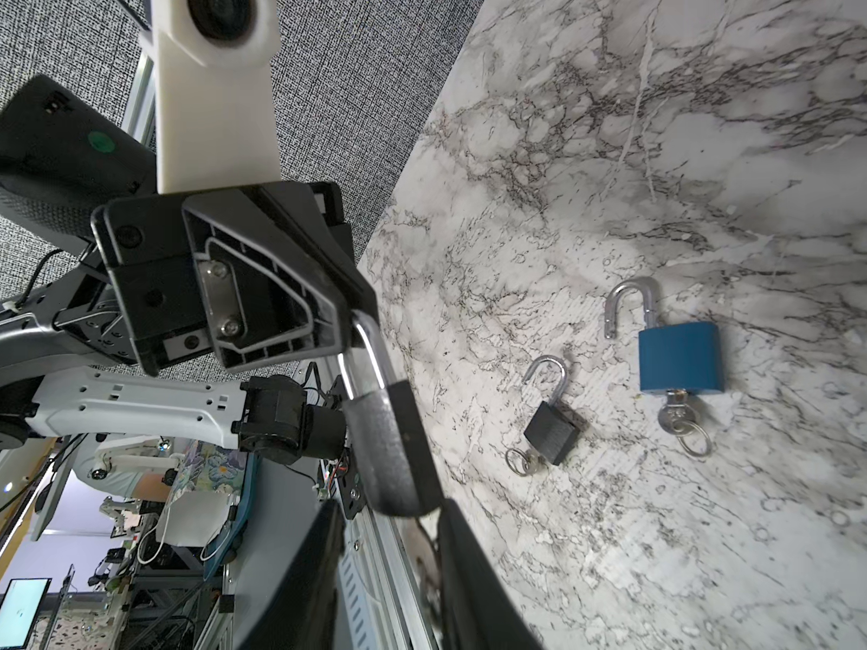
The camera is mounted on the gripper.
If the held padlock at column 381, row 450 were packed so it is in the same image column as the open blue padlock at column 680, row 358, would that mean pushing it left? No.
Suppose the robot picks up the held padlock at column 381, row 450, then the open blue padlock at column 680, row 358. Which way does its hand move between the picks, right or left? Right.
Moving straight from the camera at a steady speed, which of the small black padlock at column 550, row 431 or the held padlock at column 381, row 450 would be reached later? The small black padlock.
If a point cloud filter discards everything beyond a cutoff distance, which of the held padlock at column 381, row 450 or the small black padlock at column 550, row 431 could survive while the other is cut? The held padlock.
